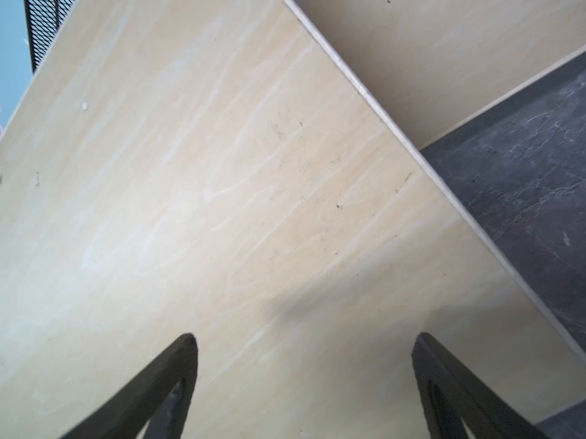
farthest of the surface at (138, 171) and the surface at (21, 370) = surface at (21, 370)
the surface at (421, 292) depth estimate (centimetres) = 11.1
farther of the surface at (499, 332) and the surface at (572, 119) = surface at (572, 119)
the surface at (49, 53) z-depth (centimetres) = 15.6
